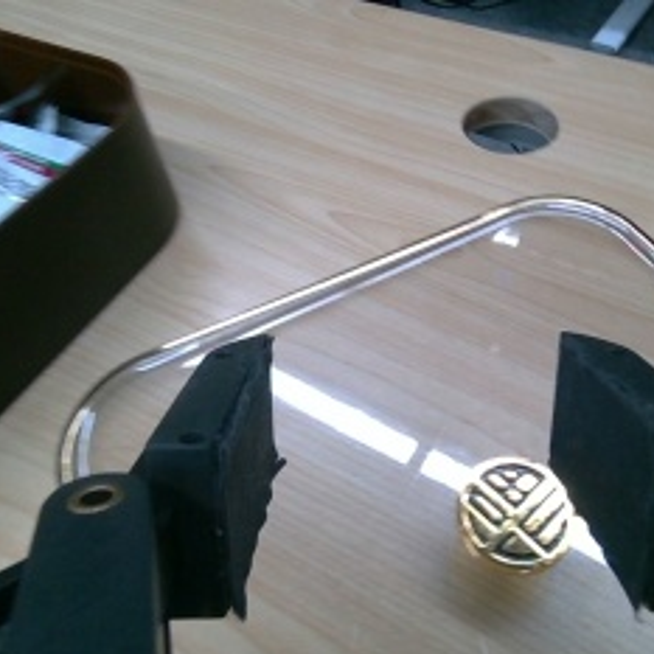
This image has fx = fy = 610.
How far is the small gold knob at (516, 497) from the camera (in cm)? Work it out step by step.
Actual size ≈ 3.4 cm
Endpoints: (516, 458), (516, 568)
Size in the image = 568 - 458 = 110 px
Depth = focal length * actual size / size in the image = 610 * 3.4 / 110 = 18.9 cm
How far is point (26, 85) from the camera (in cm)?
30.0
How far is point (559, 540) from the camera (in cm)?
17.7
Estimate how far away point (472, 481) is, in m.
0.19
